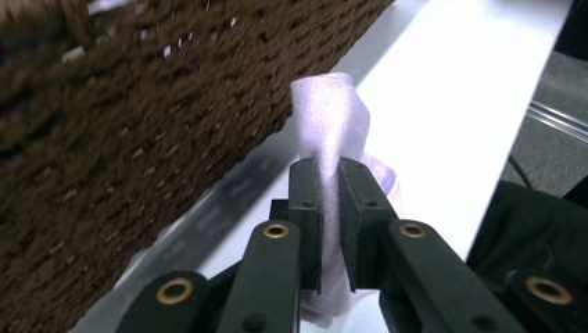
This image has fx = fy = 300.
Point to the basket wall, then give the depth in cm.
x=139, y=125, 11 centimeters

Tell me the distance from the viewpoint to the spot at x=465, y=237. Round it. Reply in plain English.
16 centimeters.

